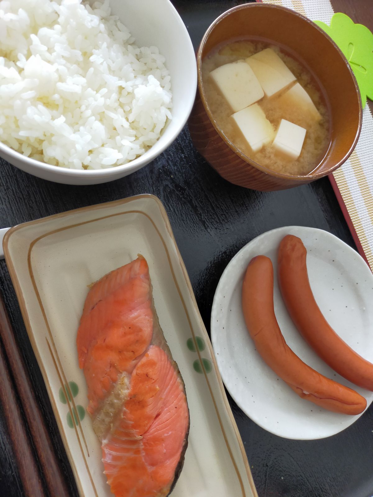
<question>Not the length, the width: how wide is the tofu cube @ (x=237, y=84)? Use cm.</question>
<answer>2.3 centimeters.</answer>
